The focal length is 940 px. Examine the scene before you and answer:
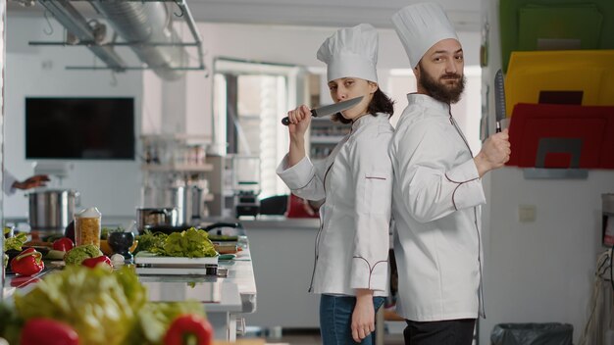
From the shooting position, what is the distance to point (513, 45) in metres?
4.93

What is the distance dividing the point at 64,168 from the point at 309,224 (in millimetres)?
2337

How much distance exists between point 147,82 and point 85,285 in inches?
329

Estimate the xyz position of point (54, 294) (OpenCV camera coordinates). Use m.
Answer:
(-0.32, 0.15, 1.17)

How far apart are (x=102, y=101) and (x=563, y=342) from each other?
556 cm

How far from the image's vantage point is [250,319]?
20.9 feet

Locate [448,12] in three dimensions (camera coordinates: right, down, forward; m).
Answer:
(1.01, -1.15, 6.72)

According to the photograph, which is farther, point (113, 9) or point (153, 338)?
point (113, 9)

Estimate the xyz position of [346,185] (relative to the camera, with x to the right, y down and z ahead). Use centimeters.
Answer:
(11, 4, 254)

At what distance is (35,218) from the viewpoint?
536 cm

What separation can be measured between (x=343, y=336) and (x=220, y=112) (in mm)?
8242

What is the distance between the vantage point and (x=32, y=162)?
29.8ft

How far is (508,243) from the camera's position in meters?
5.07

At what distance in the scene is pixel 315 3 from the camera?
21.4 ft

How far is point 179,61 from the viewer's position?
27.6ft

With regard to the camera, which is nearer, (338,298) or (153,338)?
(153,338)

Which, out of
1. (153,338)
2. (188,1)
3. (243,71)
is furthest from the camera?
(243,71)

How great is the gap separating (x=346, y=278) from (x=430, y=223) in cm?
27

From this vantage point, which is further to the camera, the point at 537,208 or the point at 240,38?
the point at 240,38

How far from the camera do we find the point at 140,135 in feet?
29.9

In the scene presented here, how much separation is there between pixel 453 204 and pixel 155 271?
2.90 ft

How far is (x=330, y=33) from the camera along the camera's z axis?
1027 centimetres

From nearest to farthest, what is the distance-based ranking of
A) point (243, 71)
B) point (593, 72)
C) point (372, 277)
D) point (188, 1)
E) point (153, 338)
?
point (153, 338) < point (372, 277) < point (593, 72) < point (188, 1) < point (243, 71)
